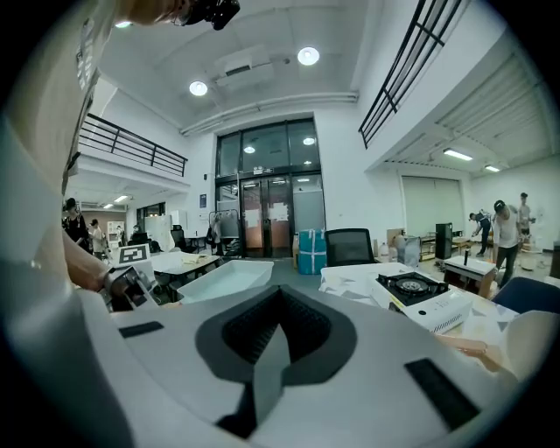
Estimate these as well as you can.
[INFO] point (366, 164) observed depth: 3.04 m
[INFO] point (270, 235) observed depth: 3.90 m
[INFO] point (242, 194) observed depth: 4.03 m
